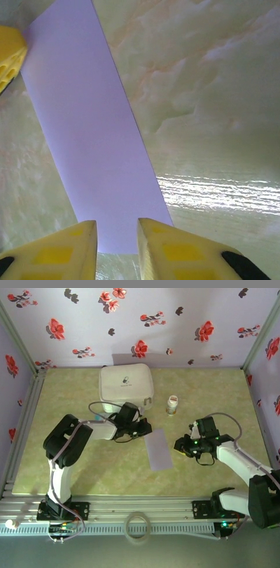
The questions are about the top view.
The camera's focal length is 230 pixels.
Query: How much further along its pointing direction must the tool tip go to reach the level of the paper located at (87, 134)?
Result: 9.8 centimetres more.
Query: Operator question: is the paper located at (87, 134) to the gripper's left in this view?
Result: yes
